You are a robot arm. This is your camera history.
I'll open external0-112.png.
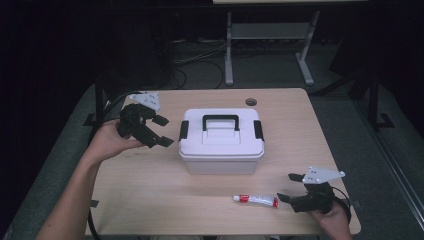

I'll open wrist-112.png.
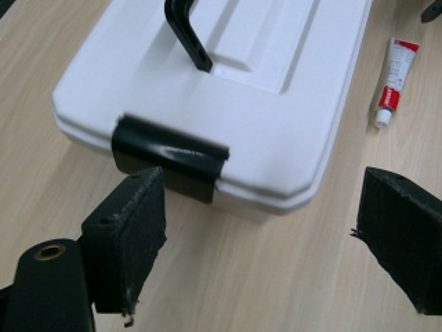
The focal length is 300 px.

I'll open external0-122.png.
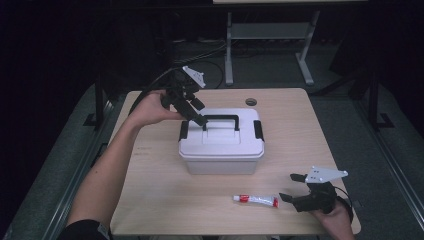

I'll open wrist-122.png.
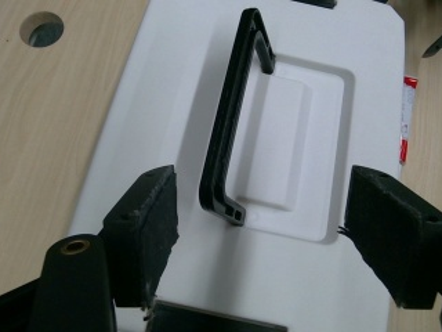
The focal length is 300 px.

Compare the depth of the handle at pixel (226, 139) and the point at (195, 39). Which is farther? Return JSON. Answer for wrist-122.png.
{"value": "point at (195, 39)"}

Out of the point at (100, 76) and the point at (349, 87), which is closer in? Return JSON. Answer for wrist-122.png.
{"value": "point at (349, 87)"}

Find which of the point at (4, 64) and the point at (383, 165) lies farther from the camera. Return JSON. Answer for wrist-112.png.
{"value": "point at (4, 64)"}

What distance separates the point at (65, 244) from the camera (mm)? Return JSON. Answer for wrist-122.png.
{"value_mm": 69}

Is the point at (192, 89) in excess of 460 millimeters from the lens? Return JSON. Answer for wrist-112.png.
{"value": false}

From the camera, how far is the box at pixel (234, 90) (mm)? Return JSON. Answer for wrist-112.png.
{"value_mm": 186}

